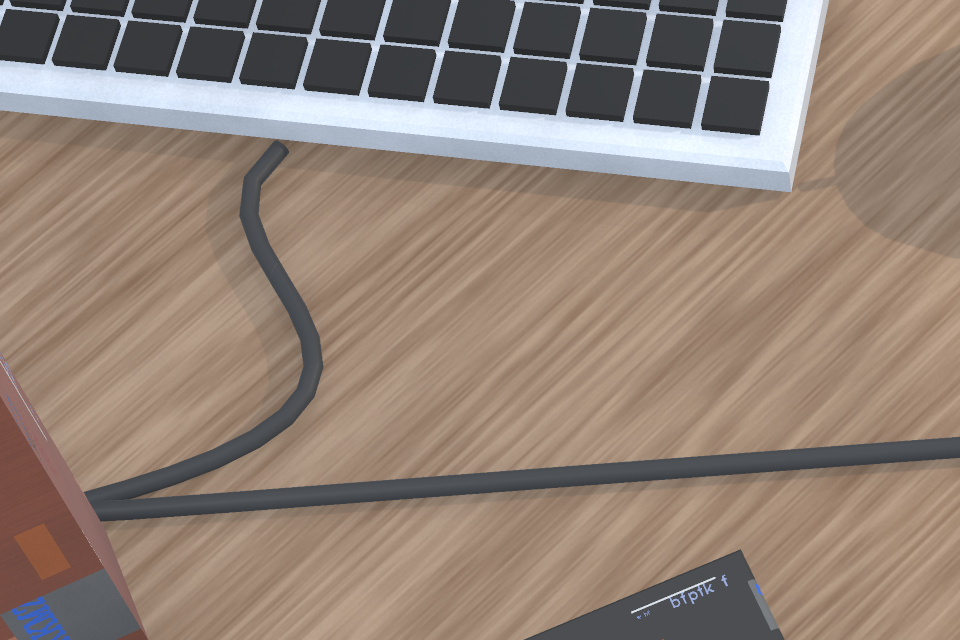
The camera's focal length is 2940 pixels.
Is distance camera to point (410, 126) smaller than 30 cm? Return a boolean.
False
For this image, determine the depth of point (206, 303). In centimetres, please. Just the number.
82
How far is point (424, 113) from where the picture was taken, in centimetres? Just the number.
82
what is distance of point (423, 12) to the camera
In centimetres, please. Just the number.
83
